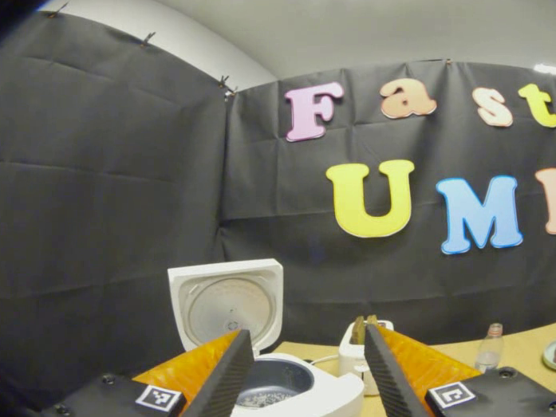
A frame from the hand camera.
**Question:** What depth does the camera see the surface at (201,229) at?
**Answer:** 112.3 centimetres

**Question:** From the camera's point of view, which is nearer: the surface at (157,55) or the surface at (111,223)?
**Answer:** the surface at (111,223)

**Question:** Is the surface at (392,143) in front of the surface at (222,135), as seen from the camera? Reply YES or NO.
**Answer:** YES

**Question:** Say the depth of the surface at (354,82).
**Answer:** 109.4 centimetres

